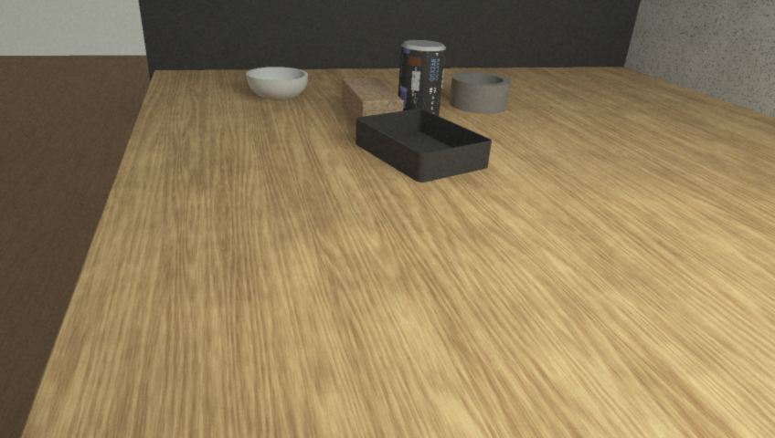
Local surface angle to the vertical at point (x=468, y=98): 0 degrees
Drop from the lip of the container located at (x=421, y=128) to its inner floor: 1.3 inches
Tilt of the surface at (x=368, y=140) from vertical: 0 degrees
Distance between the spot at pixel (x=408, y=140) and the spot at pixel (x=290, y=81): 10.0 inches
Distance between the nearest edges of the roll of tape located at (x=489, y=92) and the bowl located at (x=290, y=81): 9.8 inches
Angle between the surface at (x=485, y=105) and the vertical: 0 degrees
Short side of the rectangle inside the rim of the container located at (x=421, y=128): 4.3 inches
